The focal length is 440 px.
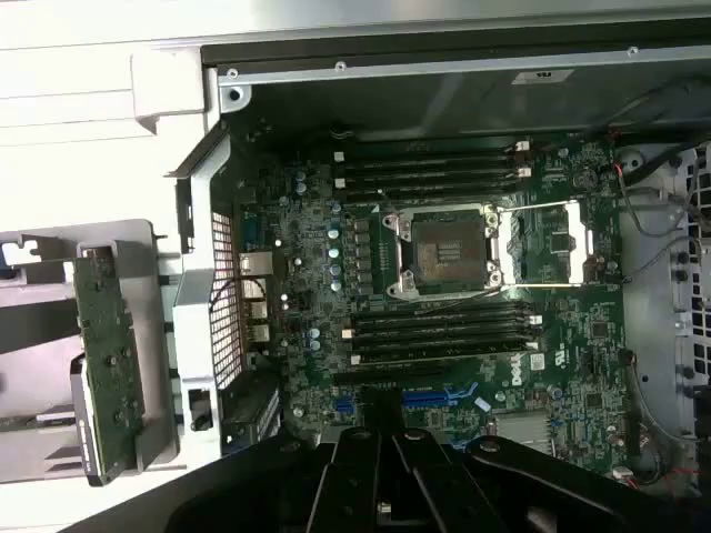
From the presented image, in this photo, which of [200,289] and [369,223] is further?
[369,223]

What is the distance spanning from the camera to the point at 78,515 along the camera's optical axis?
37.0 centimetres

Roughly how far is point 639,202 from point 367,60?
29.0 centimetres

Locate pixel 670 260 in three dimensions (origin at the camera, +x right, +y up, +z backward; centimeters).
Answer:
(26.7, 1.0, -36.5)

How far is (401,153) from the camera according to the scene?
1.148 feet

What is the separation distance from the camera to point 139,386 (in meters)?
0.350

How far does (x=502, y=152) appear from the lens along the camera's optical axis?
13.72 inches

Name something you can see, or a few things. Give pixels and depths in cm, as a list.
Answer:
- gpu (108, 365): 30.8 cm

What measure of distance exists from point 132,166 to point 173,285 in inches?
4.19

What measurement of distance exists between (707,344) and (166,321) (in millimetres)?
448

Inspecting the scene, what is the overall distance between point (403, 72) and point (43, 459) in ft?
1.350

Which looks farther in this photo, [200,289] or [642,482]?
[642,482]

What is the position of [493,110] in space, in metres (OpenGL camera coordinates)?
(0.092, 0.106, -0.287)

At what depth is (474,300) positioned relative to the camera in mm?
353

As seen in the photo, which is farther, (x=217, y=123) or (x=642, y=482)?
(x=642, y=482)

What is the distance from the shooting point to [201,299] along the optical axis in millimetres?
204

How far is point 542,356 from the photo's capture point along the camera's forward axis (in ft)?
1.170

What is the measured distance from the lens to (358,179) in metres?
0.347
